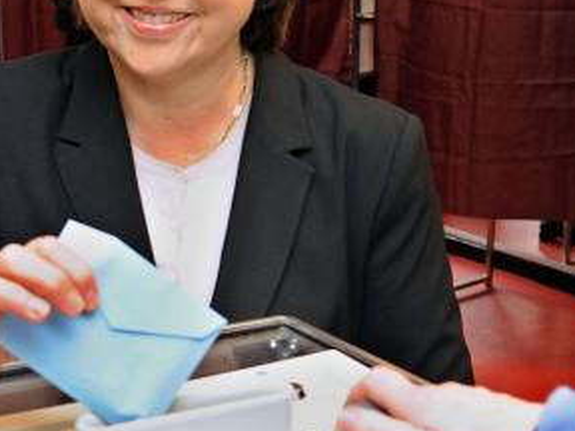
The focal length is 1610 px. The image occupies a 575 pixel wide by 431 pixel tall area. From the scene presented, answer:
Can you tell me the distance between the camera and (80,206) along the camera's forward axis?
1.76 metres

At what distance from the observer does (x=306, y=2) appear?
15.4ft

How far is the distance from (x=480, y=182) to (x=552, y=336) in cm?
61

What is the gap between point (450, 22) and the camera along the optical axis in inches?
174

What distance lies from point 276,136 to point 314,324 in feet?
0.75

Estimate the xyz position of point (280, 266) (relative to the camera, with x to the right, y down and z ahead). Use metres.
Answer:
(-0.01, 0.05, 1.73)

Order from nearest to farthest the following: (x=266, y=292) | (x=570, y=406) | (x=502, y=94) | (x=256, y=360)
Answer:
(x=570, y=406) < (x=256, y=360) < (x=266, y=292) < (x=502, y=94)

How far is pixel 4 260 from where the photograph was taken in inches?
45.9

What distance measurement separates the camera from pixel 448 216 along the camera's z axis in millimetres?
5333

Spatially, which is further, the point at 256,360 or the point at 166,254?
the point at 166,254

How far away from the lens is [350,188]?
70.8 inches

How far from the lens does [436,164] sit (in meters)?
4.48

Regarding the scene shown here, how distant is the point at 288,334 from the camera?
4.77 ft

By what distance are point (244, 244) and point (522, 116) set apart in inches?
108

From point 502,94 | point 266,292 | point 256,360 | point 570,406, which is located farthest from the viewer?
point 502,94

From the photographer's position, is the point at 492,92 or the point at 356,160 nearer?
the point at 356,160

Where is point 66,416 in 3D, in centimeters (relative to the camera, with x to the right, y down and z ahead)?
(-16, 15, 118)

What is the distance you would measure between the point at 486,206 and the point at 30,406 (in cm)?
332

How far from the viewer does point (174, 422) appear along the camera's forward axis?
1.10 metres

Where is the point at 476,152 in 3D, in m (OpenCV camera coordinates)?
(0.51, -0.17, 4.42)

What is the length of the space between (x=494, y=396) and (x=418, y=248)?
66cm

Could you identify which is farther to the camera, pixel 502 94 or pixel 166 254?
pixel 502 94

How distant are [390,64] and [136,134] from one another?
2.88m
